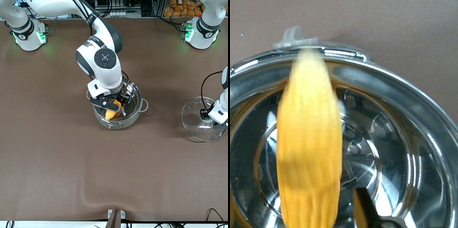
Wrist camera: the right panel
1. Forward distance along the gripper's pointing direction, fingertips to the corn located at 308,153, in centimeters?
1.6 centimeters.
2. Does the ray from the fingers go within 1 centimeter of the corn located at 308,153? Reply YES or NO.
NO.
